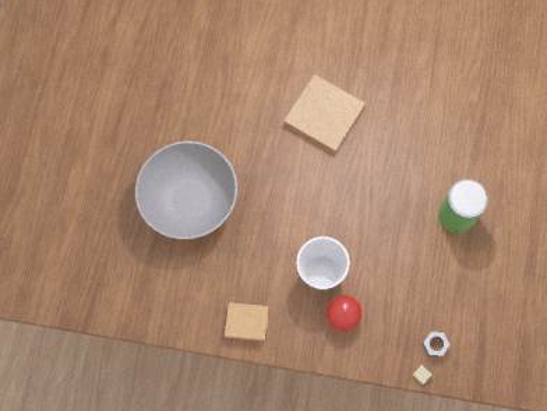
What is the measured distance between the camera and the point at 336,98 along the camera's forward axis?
5.004ft

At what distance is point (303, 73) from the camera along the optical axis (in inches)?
61.68

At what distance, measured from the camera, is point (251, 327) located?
142.6cm

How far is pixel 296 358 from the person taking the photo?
1.432 meters

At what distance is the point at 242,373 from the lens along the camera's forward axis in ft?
6.826

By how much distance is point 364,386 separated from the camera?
6.752 feet

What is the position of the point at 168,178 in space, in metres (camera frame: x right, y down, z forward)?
(-0.187, -0.049, 1.510)

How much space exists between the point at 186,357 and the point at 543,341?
0.970m

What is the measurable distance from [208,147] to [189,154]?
0.050 m

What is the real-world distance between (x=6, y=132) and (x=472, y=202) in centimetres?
84.6

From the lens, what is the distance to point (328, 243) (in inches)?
55.62

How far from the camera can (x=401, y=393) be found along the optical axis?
2.049 meters

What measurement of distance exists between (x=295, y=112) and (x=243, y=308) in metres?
0.365

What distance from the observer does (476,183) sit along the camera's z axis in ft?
4.496

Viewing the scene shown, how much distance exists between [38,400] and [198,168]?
35.45 inches

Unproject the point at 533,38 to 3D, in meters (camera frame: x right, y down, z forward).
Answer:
(0.497, -0.319, 1.565)

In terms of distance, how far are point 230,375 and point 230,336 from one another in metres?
0.686

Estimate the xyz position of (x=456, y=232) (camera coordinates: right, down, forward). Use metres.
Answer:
(0.325, 0.048, 1.469)
